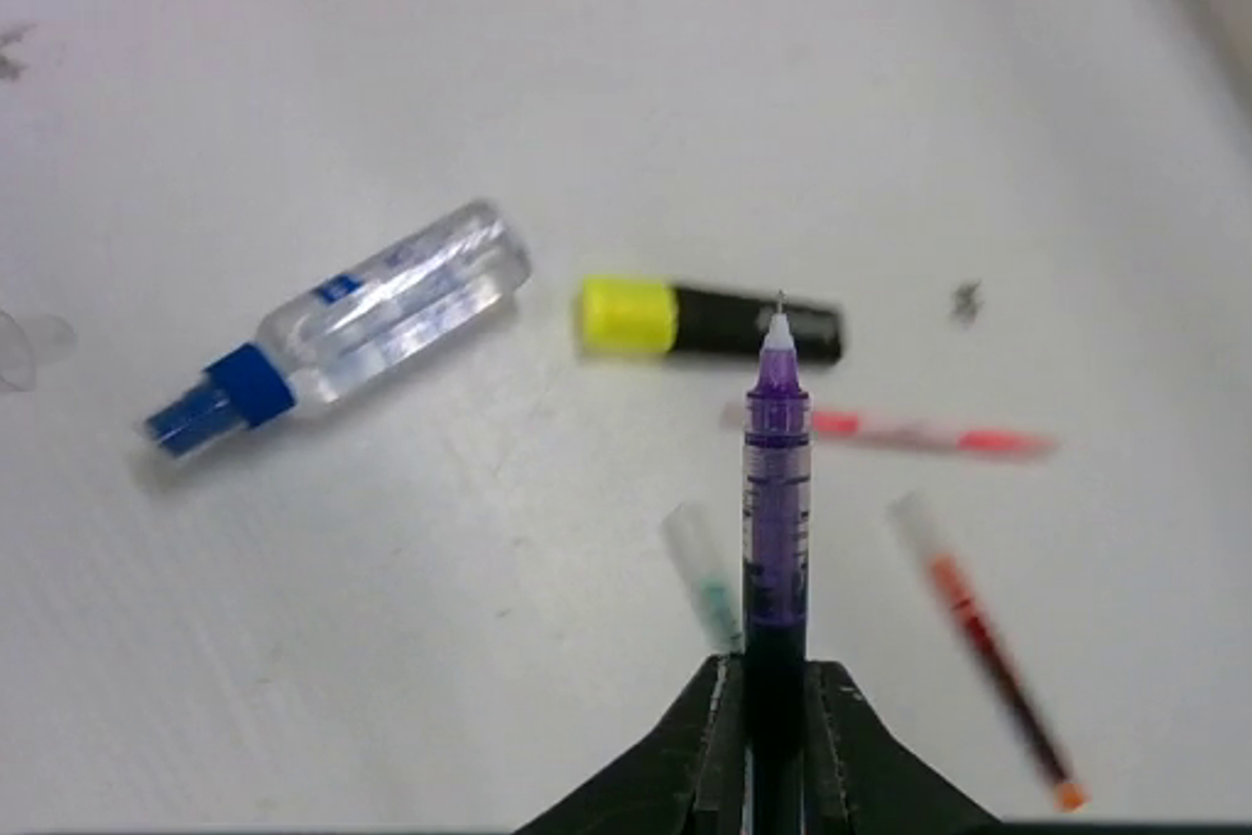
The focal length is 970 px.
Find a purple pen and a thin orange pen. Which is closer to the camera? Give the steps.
Purple pen: at (775, 512), depth: about 13.8 cm
Thin orange pen: at (912, 517), depth: about 38.9 cm
Comparison: 13.8 < 38.9
Closer: purple pen
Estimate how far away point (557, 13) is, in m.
0.384
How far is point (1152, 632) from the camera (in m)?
0.422
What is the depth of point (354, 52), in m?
0.346
